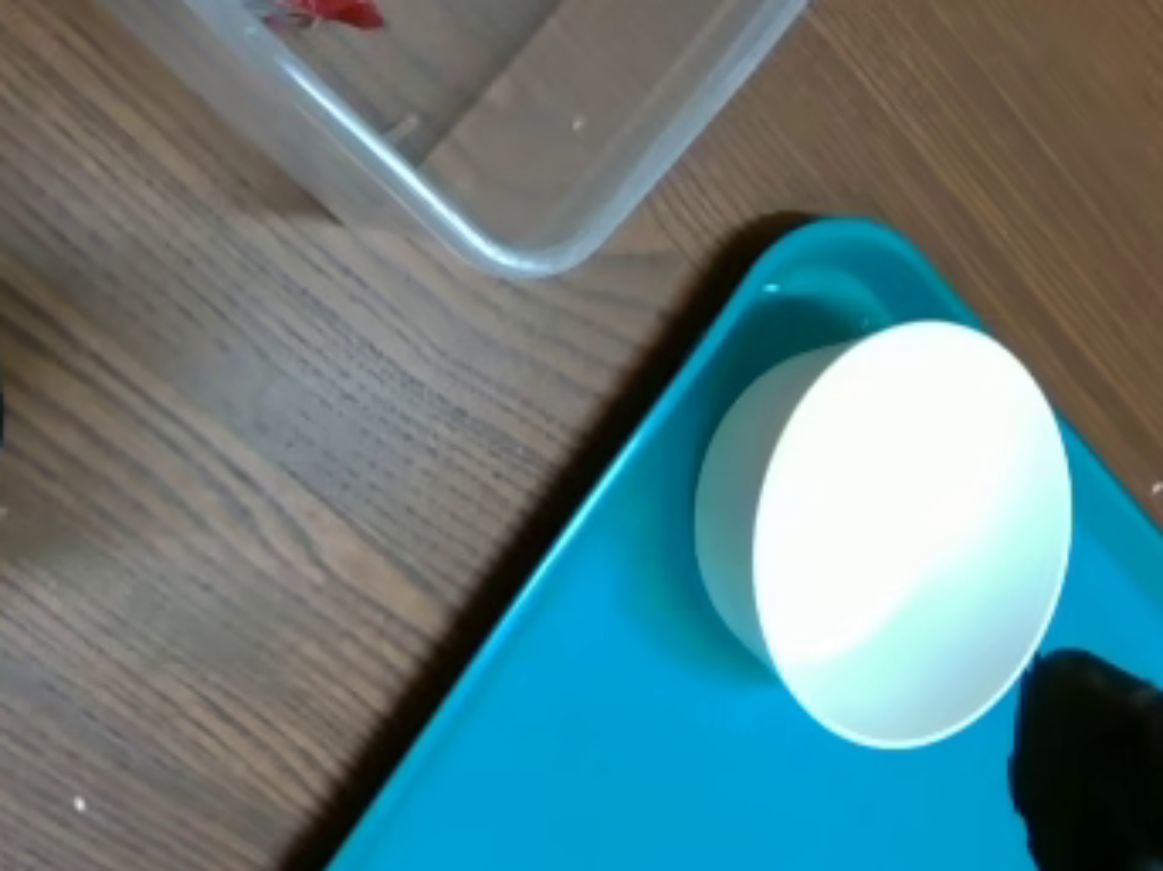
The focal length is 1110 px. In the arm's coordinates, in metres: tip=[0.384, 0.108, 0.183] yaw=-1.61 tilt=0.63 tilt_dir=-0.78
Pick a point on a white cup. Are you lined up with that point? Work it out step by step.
White cup: at (886, 479)
Where the gripper would land if it went straight down: (147, 431)
Error right in the picture ≈ 0.220 m
Error up in the picture ≈ -0.022 m
Picture right, in the arm's axes = (cos(yaw), sin(yaw)) = (cos(-1.61), sin(-1.61)) = (-0.039, -0.999)
Picture up, in the arm's axes = (-sin(yaw), cos(yaw)) = (0.999, -0.039)
Move = error right × picture right + error up × picture up = 0.220 × (-0.039, -0.999) + (-0.022) × (0.999, -0.039) = (-0.031, -0.219) m
New position = tip + move = (0.384, 0.108) + (-0.031, -0.219) = (0.353, -0.111) m
Length of the move = √((-0.031)² + (-0.219)²) = 0.221 m
Lined up (within 0.02 m)? 0.221 ≥ 0.02, so no
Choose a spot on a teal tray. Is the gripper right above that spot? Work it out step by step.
Teal tray: at (615, 777)
Where the gripper would land if it went straight down: (147, 431)
Error right in the picture ≈ 0.134 m
Error up in the picture ≈ -0.108 m
Picture right, in the arm's axes = (cos(yaw), sin(yaw)) = (cos(-1.61), sin(-1.61)) = (-0.039, -0.999)
Picture up, in the arm's axes = (-sin(yaw), cos(yaw)) = (0.999, -0.039)
Move = error right × picture right + error up × picture up = 0.134 × (-0.039, -0.999) + (-0.108) × (0.999, -0.039) = (-0.113, -0.130) m
New position = tip + move = (0.384, 0.108) + (-0.113, -0.130) = (0.271, -0.022) m
Length of the move = √((-0.113)² + (-0.130)²) = 0.172 m
Lined up (within 0.02 m)? 0.172 ≥ 0.02, so no
